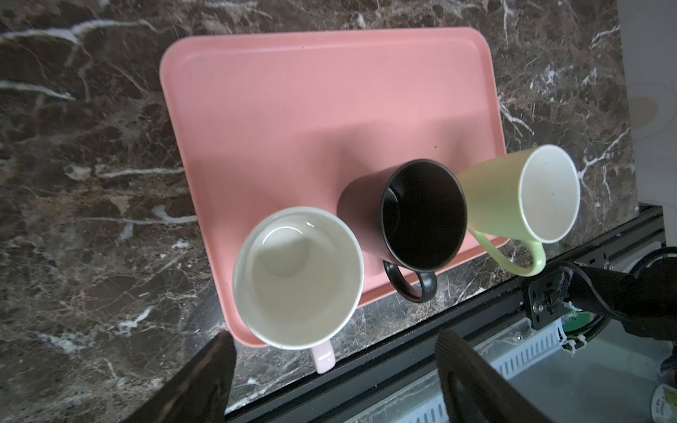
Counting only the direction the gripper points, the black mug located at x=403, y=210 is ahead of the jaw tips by 180mm.
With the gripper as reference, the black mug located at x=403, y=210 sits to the right.
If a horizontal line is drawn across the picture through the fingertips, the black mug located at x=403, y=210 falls above it.
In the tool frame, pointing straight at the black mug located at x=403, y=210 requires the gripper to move down.
